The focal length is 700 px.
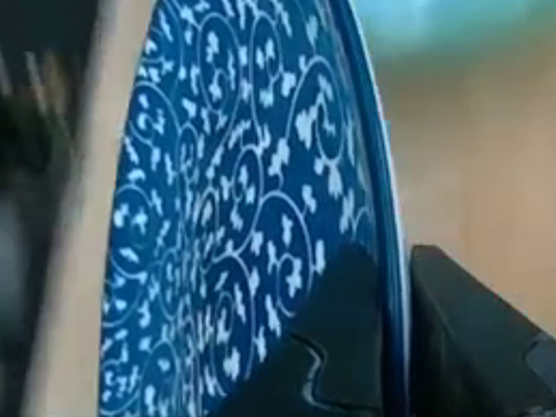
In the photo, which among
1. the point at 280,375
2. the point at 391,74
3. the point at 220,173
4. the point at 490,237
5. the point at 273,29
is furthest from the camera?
the point at 391,74

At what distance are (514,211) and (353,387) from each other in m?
0.179

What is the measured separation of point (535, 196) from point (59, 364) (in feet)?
0.679

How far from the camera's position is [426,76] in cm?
26.0

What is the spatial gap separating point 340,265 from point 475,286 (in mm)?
19

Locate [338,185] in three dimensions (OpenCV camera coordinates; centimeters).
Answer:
(1.1, -0.4, 12.6)

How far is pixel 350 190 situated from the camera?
12.2 cm

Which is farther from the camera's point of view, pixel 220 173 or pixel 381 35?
pixel 381 35

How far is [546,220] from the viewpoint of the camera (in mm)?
222

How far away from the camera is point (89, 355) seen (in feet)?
0.990

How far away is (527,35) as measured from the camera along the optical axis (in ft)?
0.795

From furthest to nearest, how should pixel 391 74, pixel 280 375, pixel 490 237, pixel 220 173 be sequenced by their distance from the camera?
pixel 391 74, pixel 490 237, pixel 220 173, pixel 280 375

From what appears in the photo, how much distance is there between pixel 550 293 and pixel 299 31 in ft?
0.414

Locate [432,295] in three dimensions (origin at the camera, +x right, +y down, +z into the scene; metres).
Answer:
(0.019, 0.011, 0.086)

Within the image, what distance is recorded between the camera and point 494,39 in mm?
246

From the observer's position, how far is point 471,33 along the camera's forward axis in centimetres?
23.8

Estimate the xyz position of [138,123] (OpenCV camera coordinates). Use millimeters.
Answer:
(-42, -26, 219)

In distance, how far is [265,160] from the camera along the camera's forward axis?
0.157 m

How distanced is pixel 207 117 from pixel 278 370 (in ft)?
0.411

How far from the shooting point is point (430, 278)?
9.1cm

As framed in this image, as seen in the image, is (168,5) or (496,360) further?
(168,5)

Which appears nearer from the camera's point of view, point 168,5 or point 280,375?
point 280,375

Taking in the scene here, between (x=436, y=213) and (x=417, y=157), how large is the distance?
0.075 ft
